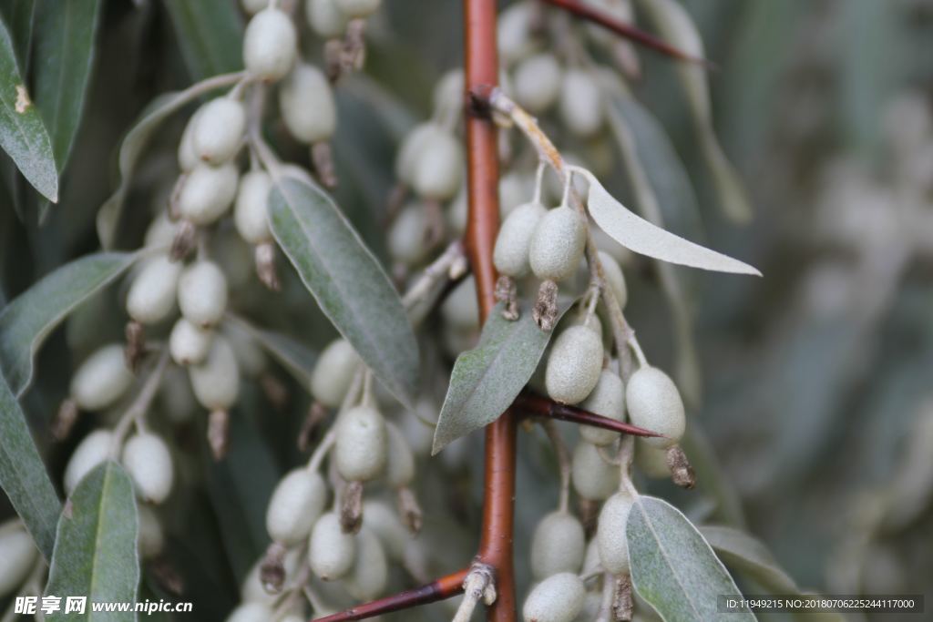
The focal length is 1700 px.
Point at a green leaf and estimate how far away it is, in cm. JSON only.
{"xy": [345, 281], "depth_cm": 24.7}
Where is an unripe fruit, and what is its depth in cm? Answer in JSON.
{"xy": [656, 405], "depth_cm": 22.4}
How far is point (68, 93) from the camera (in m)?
0.259
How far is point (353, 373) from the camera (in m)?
0.252
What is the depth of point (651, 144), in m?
0.308
